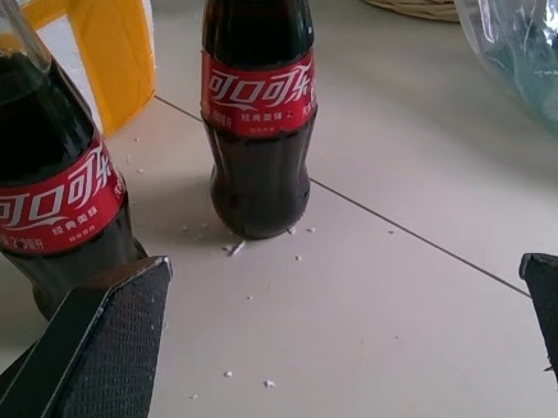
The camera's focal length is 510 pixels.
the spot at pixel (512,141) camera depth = 34 cm.
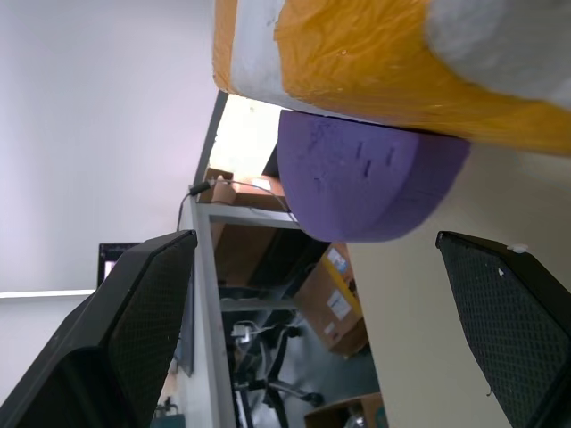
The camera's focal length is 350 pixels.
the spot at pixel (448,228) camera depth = 12 cm.
